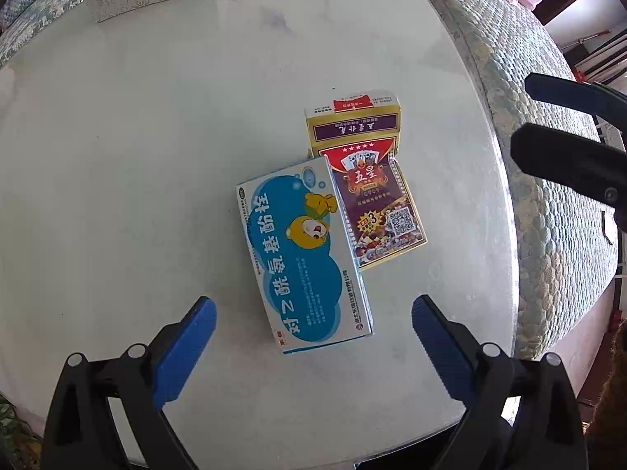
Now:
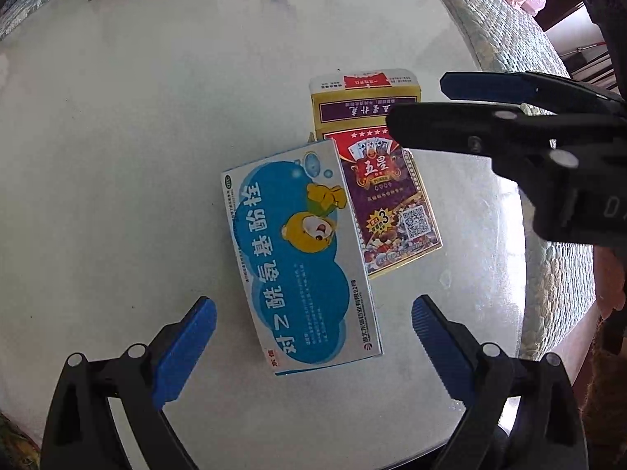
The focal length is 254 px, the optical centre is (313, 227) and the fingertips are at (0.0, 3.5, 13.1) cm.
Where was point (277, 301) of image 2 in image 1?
[284, 289]
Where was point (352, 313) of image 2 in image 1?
[345, 298]
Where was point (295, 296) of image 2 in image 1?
[298, 284]
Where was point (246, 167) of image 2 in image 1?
[256, 180]
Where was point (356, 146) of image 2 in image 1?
[348, 159]
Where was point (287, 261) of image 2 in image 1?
[291, 256]
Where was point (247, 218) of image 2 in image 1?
[258, 222]
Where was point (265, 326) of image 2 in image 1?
[274, 310]
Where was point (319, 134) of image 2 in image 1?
[315, 151]
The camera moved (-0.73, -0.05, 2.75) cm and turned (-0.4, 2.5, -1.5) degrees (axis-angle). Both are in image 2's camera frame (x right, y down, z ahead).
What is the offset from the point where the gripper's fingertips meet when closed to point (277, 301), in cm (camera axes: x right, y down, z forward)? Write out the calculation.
In image 1: (284, 289)
Lens distortion: too large to triangulate
Estimated depth ≈ 11.6 cm
Right of the camera = (x - centre x) × depth / focal length = (277 - 313) × 11.6 / 254 = -1.6 cm
Down from the camera = (y - centre y) × depth / focal length = (301 - 227) × 11.6 / 254 = 3.4 cm
Offset = (right, down, depth) - fingertips = (-1.6, 3.4, 11.6) - (0.0, 3.5, 13.1) = (-1.6, -0.1, -1.5) cm
Between the fingers? yes
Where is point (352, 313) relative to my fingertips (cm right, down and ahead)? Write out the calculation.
In image 1: (345, 298)
Lens distortion: small
Corrected for the turn = (345, 298) rotated by (0.4, -2.5, 1.5) degrees = (332, 296)
Shift in x = 332 - 352 = -20 px
Pixels from centre = 332 - 313 = 19 px
Depth = (focal length × move right - pixels from centre × move ahead) / shift = (254 × (-0.73) - 19 × 2.75) / (-20) = (-185.42 - 52.25) / (-20) = -237.67 / (-20) = 11.9 cm
Right of the camera ≈ 1.9 cm
Down from the camera ≈ 4.2 cm
Offset = (right, down, depth) - fingertips = (1.9, 4.2, 11.9) - (0.0, 3.5, 13.1) = (1.9, 0.7, -1.2) cm
Between the fingers? yes
